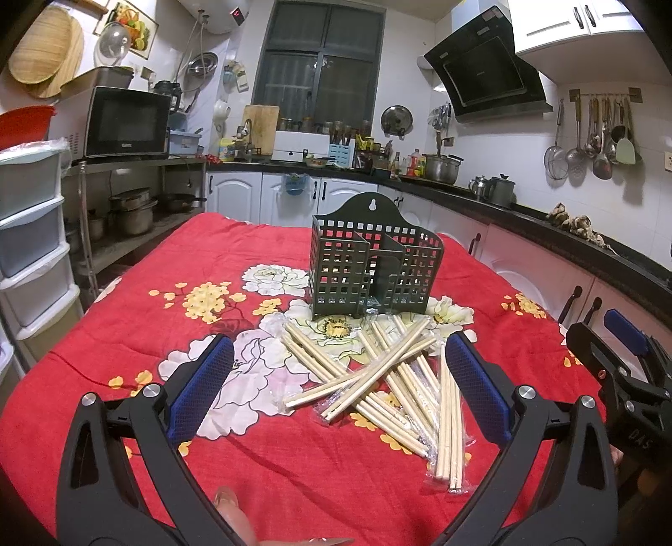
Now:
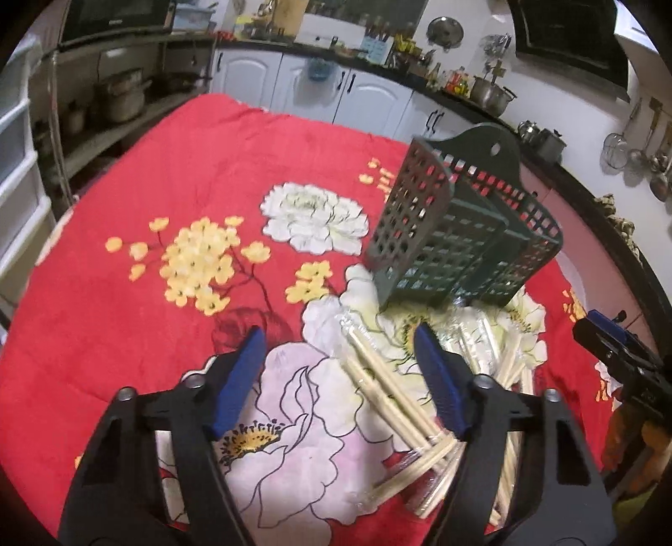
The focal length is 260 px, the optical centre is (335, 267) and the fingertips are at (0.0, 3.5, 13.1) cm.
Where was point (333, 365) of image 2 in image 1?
[275, 340]
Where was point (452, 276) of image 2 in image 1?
[355, 291]
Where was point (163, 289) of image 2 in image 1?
[184, 312]
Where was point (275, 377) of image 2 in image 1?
[240, 342]
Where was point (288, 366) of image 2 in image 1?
[248, 337]
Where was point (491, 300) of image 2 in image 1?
[407, 309]
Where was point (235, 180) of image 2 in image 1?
[227, 264]
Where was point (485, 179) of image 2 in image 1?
[374, 229]
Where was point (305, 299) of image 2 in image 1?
[263, 313]
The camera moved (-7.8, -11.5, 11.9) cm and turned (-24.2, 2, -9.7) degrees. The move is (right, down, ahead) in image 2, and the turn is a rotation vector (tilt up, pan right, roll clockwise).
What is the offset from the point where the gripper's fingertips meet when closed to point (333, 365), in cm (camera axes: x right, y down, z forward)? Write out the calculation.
Match in image 1: (275, 340)
Lens distortion: small
Without the rotation = (275, 340) rotated by (24.2, -2, 9.7) degrees = (264, 217)
Disparity in y = 217 - 365 = -148 px
Pixels from centre = 217 - 267 = -50 px
Depth = (focal length * move down - pixels from centre * move ahead) / disparity = (260 * (-11.5) - (-50) * 11.9) / (-148) = (-2990 - (-595)) / (-148) = -2395 / (-148) = 16.2 cm
Right of the camera ~ -0.1 cm
Down from the camera ~ 6.4 cm
From the fingertips = (right, down, depth) - fingertips = (-0.1, 6.4, 16.2) - (0.0, 3.5, 13.1) = (-0.1, 2.9, 3.1) cm
Is that point where the fingertips would close? no
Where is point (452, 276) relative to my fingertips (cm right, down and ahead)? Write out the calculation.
Match in image 1: (355, 291)
Lens distortion: too large to triangulate
Depth ~ 20.2 cm
Right of the camera ~ 9.8 cm
Down from the camera ~ 0.8 cm
From the fingertips = (right, down, depth) - fingertips = (9.8, 0.8, 20.2) - (0.0, 3.5, 13.1) = (9.8, -2.7, 7.1) cm
Is that point where the fingertips would close? no
